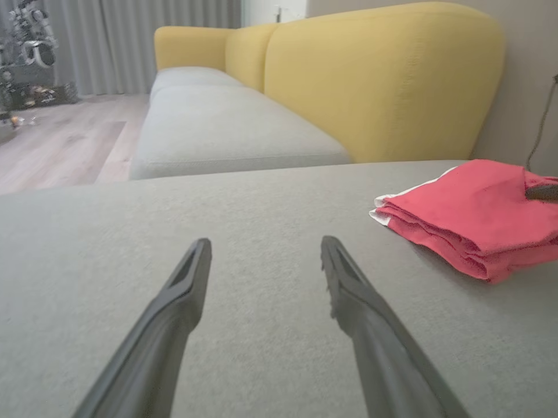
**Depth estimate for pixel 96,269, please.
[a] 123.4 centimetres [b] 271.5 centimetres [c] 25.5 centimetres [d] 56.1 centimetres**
c

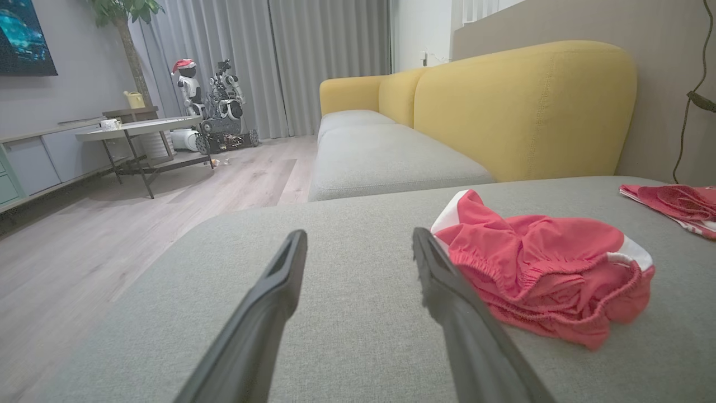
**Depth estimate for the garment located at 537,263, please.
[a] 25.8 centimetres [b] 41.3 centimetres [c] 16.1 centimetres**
a

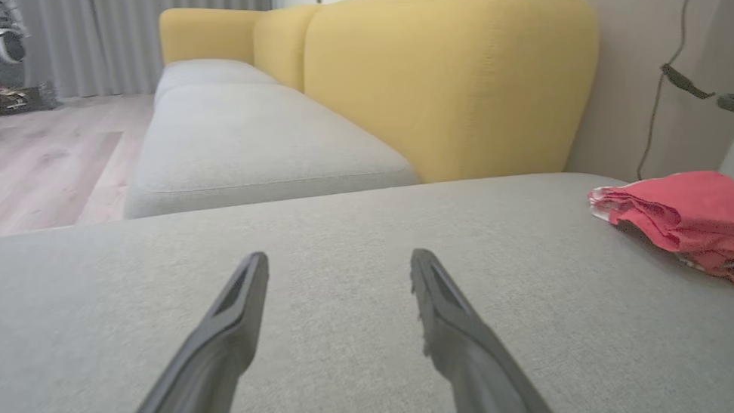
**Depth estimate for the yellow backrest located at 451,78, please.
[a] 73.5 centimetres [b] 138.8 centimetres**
a

